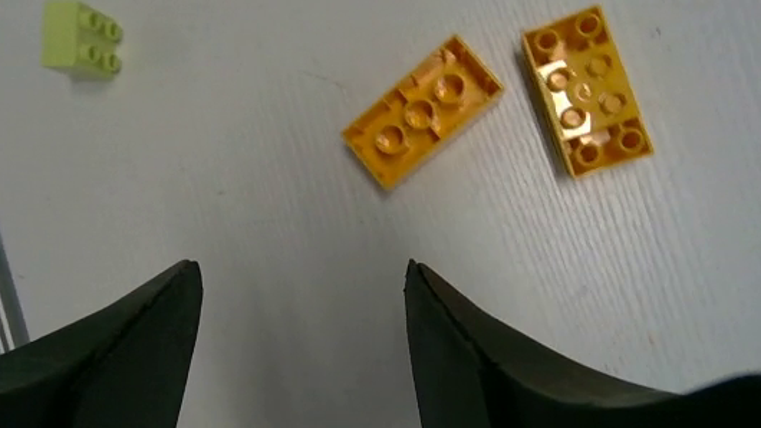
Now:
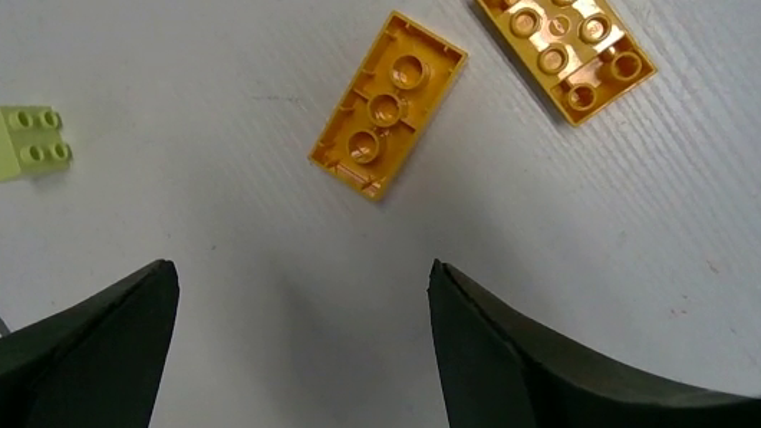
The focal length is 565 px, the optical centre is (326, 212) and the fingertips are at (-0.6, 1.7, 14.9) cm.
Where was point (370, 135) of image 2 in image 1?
[400, 131]
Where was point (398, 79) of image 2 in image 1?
[439, 92]
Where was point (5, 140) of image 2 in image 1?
[71, 31]
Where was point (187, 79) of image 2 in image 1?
[250, 37]
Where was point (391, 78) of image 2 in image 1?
[434, 89]
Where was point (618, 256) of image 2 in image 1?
[574, 306]
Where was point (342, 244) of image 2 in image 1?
[338, 223]
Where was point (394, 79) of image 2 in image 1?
[436, 91]
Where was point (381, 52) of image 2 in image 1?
[432, 65]
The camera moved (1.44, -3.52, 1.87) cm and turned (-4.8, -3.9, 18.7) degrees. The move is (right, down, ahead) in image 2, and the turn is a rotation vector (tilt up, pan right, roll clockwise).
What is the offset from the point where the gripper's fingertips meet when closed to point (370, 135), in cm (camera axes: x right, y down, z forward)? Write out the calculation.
In image 1: (400, 131)
Lens distortion: small
Corrected for the turn = (400, 131) rotated by (4.8, 3.9, -18.7) degrees = (402, 55)
Shift in y = 55 - 135 = -80 px
Pixels from centre = 55 - 212 = -157 px
Depth = (focal length * move down - pixels from centre * move ahead) / shift = (565 * (-3.52) - (-157) * 1.87) / (-80) = (-1988.8 - (-293.59)) / (-80) = -1695.21 / (-80) = 21.2 cm
Right of the camera = (x - centre x) * depth / focal length = (370 - 326) * 21.2 / 565 = 1.7 cm
Down from the camera = (y - centre y) * depth / focal length = (135 - 212) * 21.2 / 565 = -2.9 cm
From the fingertips = (right, down, depth) - fingertips = (1.7, -2.9, 21.2) - (-0.6, 1.7, 14.9) = (2.3, -4.6, 6.3) cm
Between the fingers? no
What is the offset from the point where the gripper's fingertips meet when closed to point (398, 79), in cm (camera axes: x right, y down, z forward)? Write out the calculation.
In image 1: (439, 92)
Lens distortion: small
Corrected for the turn = (439, 92) rotated by (4.8, 3.9, -18.7) degrees = (428, 3)
Shift in y = 3 - 79 = -76 px
Pixels from centre = 3 - 212 = -209 px
Depth = (focal length * move down - pixels from centre * move ahead) / shift = (565 * (-3.52) - (-209) * 1.87) / (-76) = (-1988.8 - (-390.83)) / (-76) = -1597.97 / (-76) = 21.0 cm
Right of the camera = (x - centre x) * depth / focal length = (398 - 326) * 21.0 / 565 = 2.7 cm
Down from the camera = (y - centre y) * depth / focal length = (79 - 212) * 21.0 / 565 = -4.9 cm
From the fingertips = (right, down, depth) - fingertips = (2.7, -4.9, 21.0) - (-0.6, 1.7, 14.9) = (3.3, -6.6, 6.1) cm
Between the fingers? no
